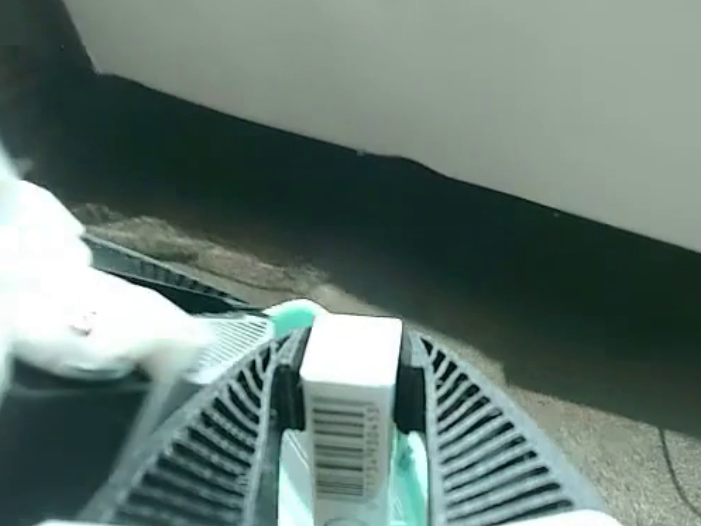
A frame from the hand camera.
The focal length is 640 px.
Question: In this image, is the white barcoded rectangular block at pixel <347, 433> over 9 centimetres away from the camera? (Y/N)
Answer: Y

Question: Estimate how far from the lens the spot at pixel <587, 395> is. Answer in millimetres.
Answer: 381

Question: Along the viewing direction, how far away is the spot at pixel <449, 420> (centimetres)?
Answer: 10.4

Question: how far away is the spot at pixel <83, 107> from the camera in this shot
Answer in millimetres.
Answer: 716

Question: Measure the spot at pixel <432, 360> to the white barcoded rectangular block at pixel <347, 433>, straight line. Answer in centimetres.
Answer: 2.2

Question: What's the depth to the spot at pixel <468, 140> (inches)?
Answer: 19.5

